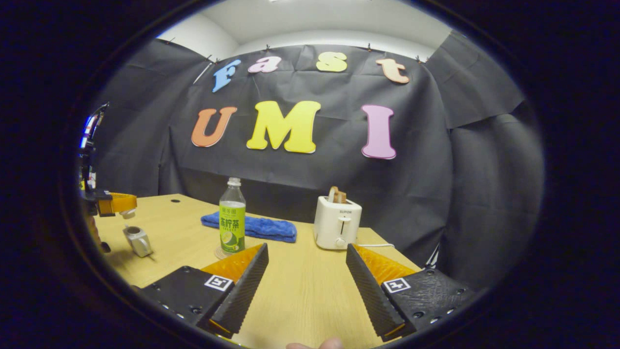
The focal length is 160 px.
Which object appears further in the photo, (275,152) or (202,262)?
(275,152)

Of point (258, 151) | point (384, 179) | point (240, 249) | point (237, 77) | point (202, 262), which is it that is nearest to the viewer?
point (202, 262)

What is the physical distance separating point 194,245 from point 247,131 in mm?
685

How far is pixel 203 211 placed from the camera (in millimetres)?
601

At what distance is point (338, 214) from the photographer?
17.56 inches

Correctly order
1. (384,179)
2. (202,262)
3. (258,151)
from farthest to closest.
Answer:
(258,151), (384,179), (202,262)

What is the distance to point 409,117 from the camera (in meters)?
0.644

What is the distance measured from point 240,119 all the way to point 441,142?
3.673 feet

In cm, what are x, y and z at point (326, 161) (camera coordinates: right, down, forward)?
(7.5, -7.0, 71.0)

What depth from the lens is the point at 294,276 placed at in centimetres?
28.9

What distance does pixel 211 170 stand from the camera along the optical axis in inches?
29.91

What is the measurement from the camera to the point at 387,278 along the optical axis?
72 millimetres

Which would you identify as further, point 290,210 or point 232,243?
point 290,210

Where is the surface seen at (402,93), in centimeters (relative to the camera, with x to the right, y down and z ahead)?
(52.4, -53.3, 66.5)

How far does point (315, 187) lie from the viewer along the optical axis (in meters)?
0.705

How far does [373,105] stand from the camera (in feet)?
2.281

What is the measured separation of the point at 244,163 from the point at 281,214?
0.351 m

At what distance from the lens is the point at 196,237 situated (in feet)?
1.157

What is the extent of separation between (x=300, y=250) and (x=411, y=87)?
3.598 ft

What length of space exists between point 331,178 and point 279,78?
0.803 metres

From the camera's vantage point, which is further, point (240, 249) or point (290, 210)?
point (290, 210)

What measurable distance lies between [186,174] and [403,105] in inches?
53.40

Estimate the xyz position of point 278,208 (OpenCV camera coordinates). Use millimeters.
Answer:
(-153, 186, 732)
